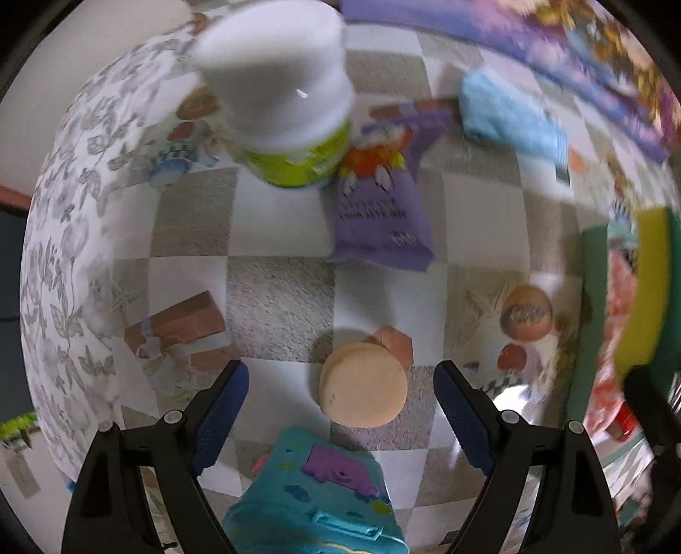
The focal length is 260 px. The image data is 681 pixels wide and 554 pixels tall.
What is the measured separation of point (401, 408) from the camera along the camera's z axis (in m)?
0.132

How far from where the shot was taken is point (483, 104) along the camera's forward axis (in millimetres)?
124

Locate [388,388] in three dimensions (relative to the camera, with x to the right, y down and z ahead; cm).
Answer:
(2.6, 5.1, 13.1)

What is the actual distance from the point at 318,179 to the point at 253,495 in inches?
5.92

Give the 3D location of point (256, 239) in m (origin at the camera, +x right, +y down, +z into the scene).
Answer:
(-0.050, -0.032, 0.149)

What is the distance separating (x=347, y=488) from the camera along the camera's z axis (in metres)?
0.099

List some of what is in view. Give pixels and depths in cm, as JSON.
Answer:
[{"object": "blue face mask", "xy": [507, 119], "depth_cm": 12.2}, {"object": "round beige puff", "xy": [364, 386], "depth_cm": 13.0}, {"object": "purple pouch", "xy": [383, 213], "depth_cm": 11.2}, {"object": "teal toy case", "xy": [324, 503], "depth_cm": 7.9}, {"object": "green label", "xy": [296, 168], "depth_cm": 10.9}]

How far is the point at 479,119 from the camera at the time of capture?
0.420ft

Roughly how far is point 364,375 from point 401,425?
0.166 ft

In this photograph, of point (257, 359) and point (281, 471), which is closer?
point (281, 471)

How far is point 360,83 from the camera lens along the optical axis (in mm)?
147

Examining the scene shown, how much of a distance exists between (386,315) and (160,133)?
0.759 feet

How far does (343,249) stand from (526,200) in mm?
139

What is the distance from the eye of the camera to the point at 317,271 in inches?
5.82

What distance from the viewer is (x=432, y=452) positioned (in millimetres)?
146

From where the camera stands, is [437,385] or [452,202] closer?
[437,385]

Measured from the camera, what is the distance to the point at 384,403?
130 mm
